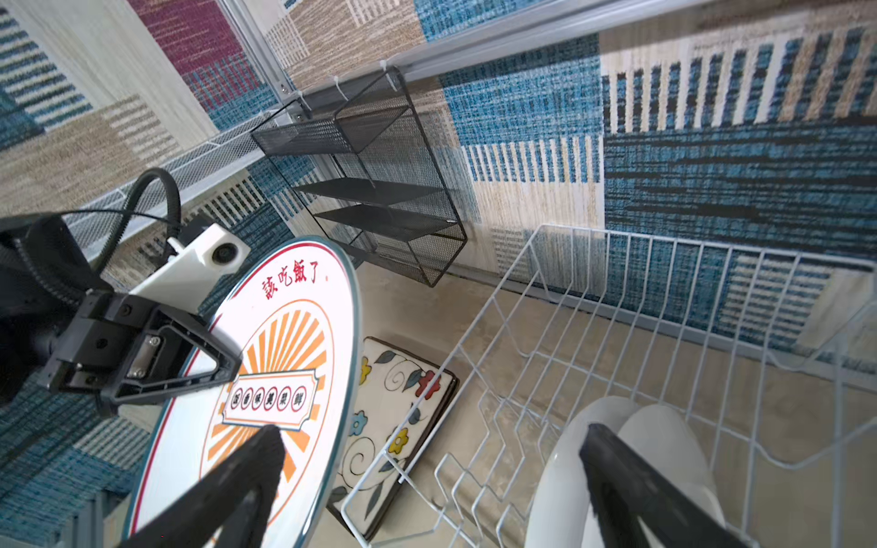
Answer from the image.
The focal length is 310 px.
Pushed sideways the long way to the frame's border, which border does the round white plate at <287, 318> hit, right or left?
right
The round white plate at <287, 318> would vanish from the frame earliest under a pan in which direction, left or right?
right
